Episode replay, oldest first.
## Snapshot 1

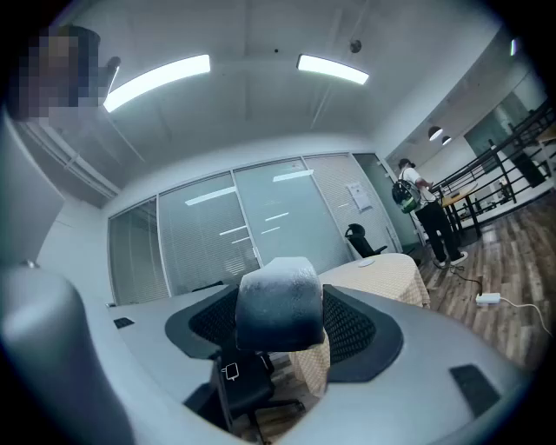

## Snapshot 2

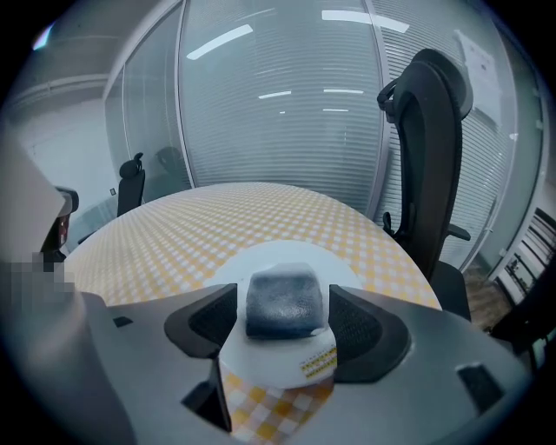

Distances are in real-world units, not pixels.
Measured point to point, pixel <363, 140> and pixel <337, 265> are 0.57 meters apart.
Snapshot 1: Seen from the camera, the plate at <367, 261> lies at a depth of 1.00 meters.
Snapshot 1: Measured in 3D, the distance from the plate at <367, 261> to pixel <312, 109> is 3.09 meters.
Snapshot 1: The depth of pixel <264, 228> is 1.51 meters.
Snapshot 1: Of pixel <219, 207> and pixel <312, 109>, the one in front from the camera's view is pixel <219, 207>.
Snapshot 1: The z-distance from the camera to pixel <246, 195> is 1.59 meters.
